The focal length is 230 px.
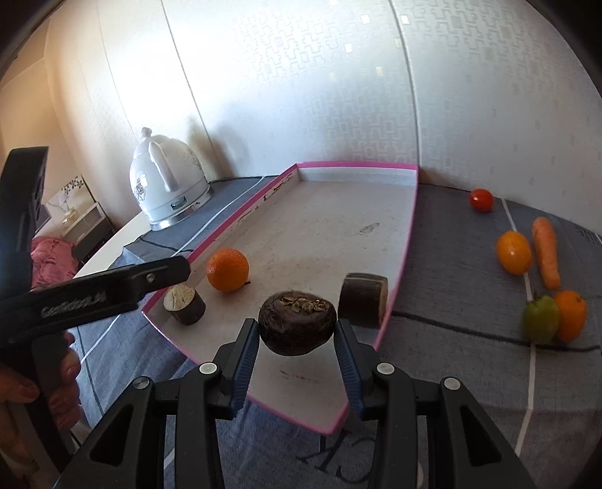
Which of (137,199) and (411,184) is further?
(137,199)

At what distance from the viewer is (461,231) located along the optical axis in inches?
7.32

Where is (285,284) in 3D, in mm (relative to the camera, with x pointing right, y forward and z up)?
(-9, 195, -18)

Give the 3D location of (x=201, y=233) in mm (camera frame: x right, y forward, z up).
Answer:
(-136, 314, 43)

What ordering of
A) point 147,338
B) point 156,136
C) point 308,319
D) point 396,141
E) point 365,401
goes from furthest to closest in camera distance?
1. point 156,136
2. point 396,141
3. point 147,338
4. point 308,319
5. point 365,401

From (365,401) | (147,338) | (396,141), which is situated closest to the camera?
(365,401)

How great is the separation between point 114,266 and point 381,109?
0.502 metres

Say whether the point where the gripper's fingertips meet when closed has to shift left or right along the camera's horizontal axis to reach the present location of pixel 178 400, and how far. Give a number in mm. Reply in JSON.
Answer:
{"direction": "left", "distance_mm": 39}

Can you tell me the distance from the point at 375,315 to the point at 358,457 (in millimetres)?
83

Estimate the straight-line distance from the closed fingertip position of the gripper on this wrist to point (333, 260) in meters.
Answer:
0.089

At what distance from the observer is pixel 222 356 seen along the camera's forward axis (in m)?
0.086

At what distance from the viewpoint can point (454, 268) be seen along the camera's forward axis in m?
0.159

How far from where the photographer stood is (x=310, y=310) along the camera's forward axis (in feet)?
0.372

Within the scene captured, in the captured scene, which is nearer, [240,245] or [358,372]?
[358,372]

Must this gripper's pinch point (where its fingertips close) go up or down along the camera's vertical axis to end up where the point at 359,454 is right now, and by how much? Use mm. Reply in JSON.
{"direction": "down", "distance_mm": 66}

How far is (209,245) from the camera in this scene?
23.4 cm

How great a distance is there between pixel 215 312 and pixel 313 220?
14.4 centimetres

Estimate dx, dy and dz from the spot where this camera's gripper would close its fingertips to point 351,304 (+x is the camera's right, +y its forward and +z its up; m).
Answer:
(0.031, 0.001, 0.013)

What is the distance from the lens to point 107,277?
0.086 meters

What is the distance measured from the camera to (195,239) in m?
0.304

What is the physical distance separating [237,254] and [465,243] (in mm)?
210

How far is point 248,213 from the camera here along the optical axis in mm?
276

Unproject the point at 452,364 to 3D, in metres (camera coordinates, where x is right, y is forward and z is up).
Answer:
(0.096, 0.108, -0.062)

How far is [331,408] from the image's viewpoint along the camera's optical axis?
0.370 ft

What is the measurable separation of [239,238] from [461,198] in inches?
10.93

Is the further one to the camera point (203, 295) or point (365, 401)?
point (203, 295)

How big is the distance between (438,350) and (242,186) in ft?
1.300
